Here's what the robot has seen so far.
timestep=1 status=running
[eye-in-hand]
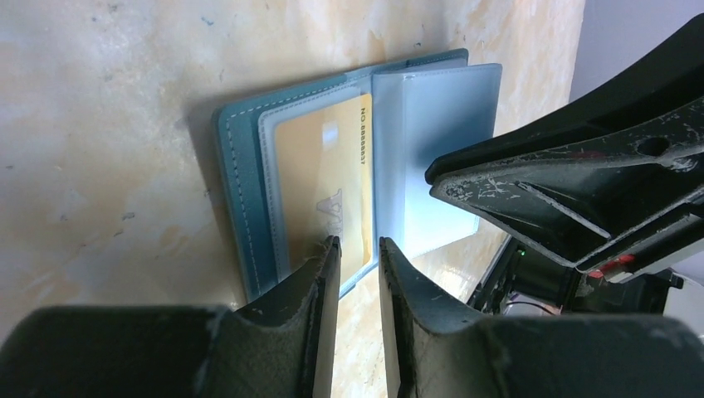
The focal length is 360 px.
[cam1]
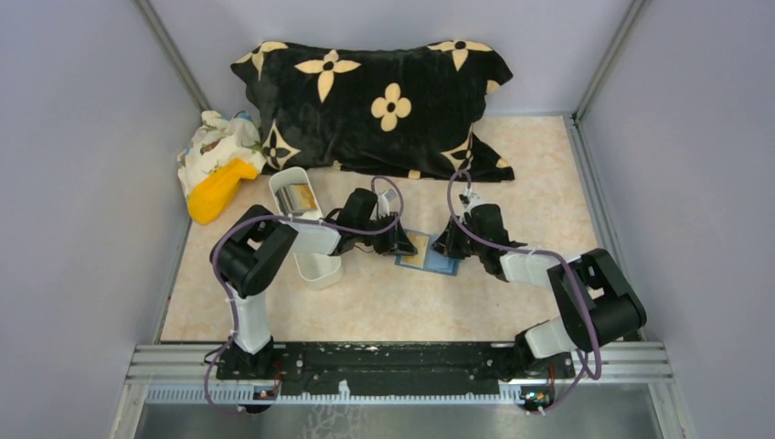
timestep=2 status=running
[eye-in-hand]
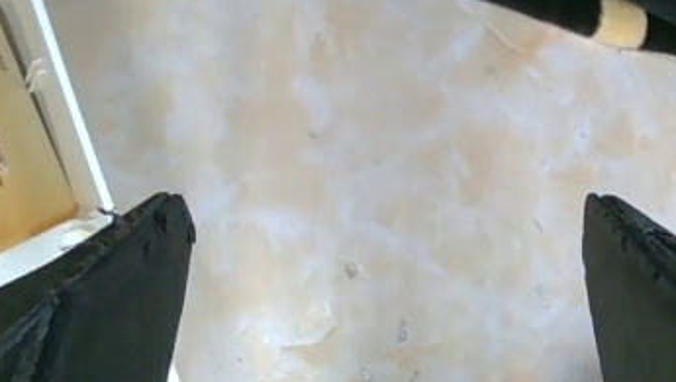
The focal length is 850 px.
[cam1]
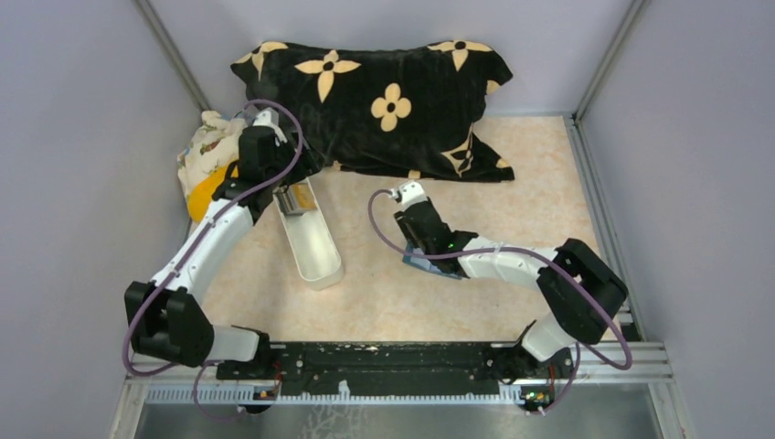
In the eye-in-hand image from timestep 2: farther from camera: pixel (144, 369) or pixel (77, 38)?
Pixel (77, 38).
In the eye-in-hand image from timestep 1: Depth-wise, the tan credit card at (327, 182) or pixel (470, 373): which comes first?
Pixel (470, 373).
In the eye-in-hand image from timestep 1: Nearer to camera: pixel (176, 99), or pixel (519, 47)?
Pixel (176, 99).
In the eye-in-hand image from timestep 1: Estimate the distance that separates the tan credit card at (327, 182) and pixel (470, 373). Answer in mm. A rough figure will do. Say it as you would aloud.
One hundred one millimetres.
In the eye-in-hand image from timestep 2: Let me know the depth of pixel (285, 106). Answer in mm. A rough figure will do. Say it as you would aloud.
Three hundred seventy-two millimetres.
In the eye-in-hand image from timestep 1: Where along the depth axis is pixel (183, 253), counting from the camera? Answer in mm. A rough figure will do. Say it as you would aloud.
One hundred seven millimetres.
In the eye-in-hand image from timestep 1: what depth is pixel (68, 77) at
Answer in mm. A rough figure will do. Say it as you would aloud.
Seventy-six millimetres.
